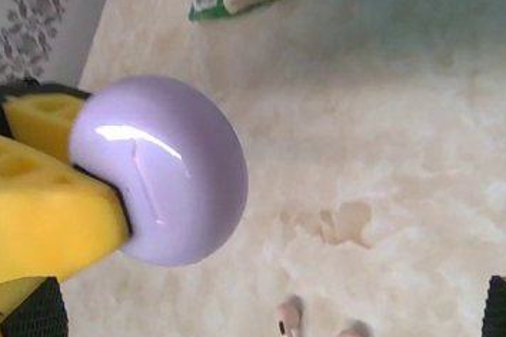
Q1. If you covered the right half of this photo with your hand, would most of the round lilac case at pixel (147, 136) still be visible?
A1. yes

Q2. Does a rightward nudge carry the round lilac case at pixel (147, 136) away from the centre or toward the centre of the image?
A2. toward the centre

